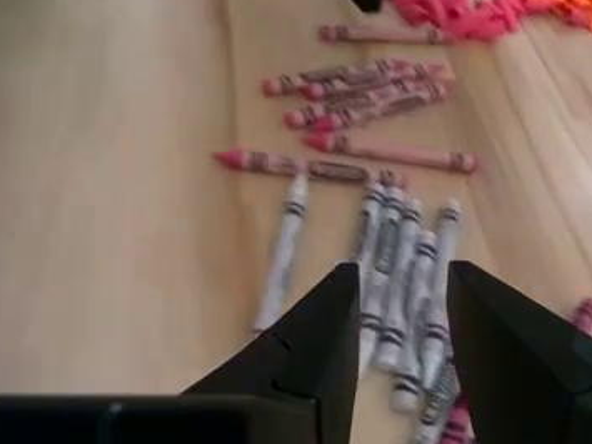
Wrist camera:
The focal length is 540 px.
[request] Once the photo is flipped left to right, which side of the frame holds the grey crayon located at column 392, row 329, left or right?
[reply] left
[request] Cropping slivers off the image's upper edge, which object is lost sooner, the magenta crayon located at column 341, row 119 or the grey crayon located at column 392, row 329?
[reply] the magenta crayon
